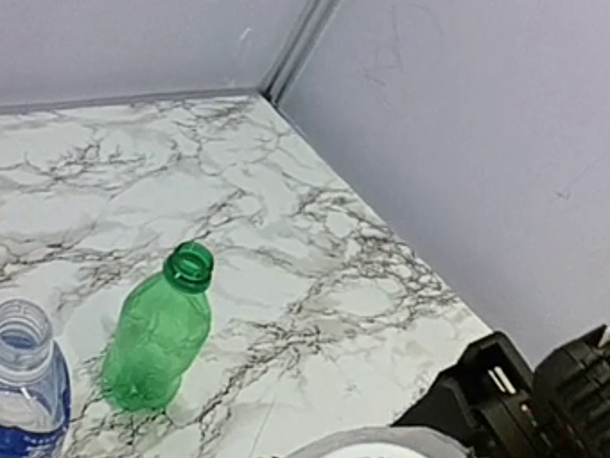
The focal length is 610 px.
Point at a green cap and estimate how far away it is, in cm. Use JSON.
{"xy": [189, 264], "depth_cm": 35.9}
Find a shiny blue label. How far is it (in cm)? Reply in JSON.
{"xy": [2, 457], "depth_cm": 21.9}
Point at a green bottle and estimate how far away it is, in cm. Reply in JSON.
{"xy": [165, 318], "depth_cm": 36.3}
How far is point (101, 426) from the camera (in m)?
0.392
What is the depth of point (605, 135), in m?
0.690
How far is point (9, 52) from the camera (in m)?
0.561
